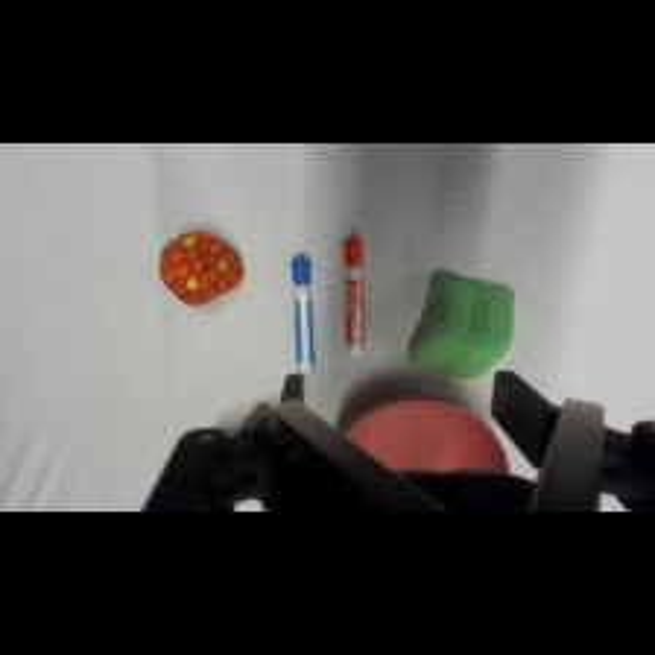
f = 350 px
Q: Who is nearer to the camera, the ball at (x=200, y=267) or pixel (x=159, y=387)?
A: the ball at (x=200, y=267)
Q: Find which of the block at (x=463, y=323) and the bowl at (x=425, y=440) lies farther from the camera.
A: the bowl
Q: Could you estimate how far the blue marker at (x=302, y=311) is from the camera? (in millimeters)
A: 362 mm
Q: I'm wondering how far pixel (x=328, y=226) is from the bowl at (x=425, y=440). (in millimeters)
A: 256 mm
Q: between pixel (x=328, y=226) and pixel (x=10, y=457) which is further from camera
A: pixel (x=10, y=457)
